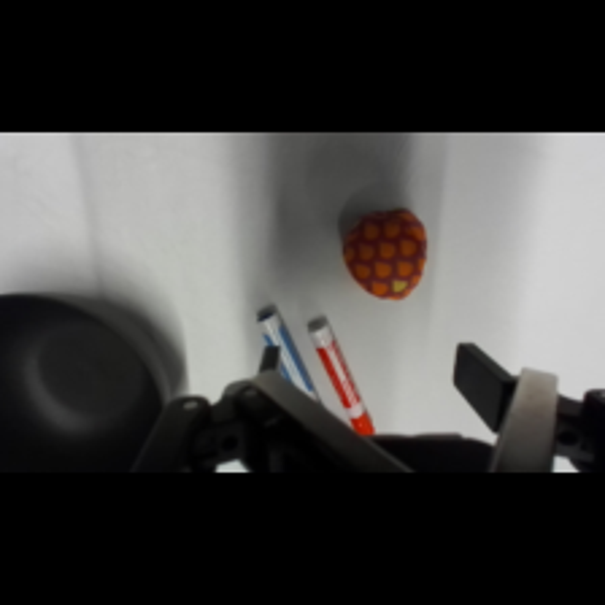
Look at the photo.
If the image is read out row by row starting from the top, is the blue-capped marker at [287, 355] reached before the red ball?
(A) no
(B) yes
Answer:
A
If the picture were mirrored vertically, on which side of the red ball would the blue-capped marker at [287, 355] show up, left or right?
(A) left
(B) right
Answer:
A
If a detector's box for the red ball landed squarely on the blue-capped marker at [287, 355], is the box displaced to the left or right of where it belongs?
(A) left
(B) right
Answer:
A
